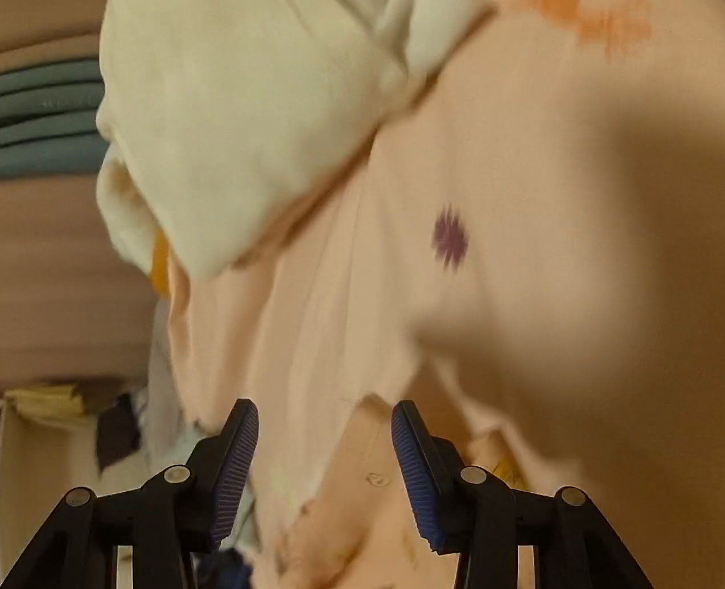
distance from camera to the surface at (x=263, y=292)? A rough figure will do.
The depth of the surface at (x=263, y=292) is 0.37 meters.

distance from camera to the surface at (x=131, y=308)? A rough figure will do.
The depth of the surface at (x=131, y=308) is 1.24 meters.

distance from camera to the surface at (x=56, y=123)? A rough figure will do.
The depth of the surface at (x=56, y=123) is 0.63 meters.

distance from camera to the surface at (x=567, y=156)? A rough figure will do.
The depth of the surface at (x=567, y=156) is 0.09 meters.

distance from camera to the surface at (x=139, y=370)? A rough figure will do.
The depth of the surface at (x=139, y=370) is 1.45 meters.

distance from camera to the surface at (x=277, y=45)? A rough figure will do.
The depth of the surface at (x=277, y=45) is 0.14 meters.

